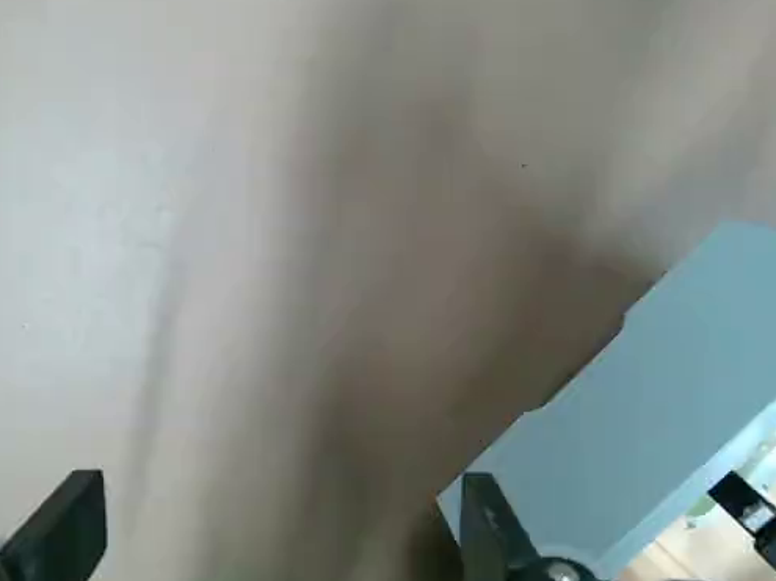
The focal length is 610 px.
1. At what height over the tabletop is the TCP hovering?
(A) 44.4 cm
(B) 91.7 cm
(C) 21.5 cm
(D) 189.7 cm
(A)
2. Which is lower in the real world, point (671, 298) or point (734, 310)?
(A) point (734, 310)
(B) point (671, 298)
(B)
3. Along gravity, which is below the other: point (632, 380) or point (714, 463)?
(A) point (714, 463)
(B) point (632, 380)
(B)
